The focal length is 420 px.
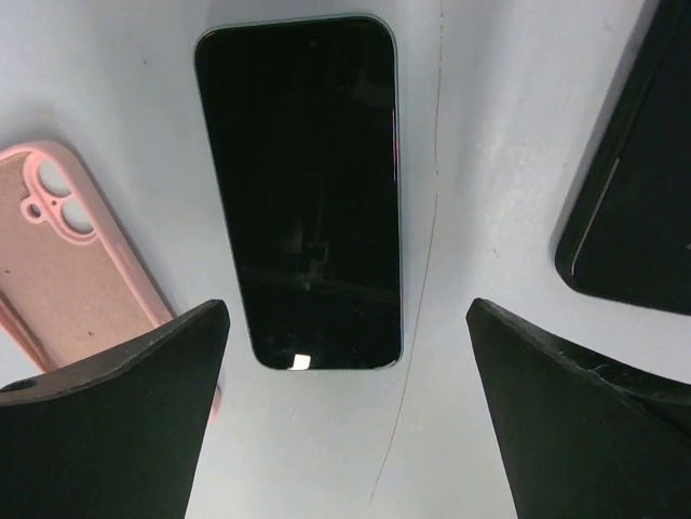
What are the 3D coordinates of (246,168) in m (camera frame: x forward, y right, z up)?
(0.166, -0.041, 0.037)

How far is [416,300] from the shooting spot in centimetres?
19.1

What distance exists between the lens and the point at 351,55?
146mm

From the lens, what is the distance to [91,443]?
0.238ft

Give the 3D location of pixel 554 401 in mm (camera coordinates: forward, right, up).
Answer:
(88, 43, -29)

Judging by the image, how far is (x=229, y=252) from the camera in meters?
0.189

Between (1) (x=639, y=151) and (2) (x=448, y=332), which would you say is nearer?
(1) (x=639, y=151)

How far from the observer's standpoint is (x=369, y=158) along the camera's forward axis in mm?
161

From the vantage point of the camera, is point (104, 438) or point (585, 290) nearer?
point (104, 438)

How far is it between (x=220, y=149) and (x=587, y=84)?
0.451ft

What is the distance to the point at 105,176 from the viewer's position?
0.179 meters

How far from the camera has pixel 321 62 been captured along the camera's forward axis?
0.485 ft

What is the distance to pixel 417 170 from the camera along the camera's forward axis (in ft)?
0.549

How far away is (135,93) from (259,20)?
58 mm

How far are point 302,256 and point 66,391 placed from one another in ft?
0.378

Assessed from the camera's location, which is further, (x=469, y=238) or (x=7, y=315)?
(x=7, y=315)

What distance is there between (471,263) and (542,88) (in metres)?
0.072

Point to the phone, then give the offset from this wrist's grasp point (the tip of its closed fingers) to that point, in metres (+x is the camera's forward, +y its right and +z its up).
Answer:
[303, 189], offset (0.018, -0.017, 0.046)
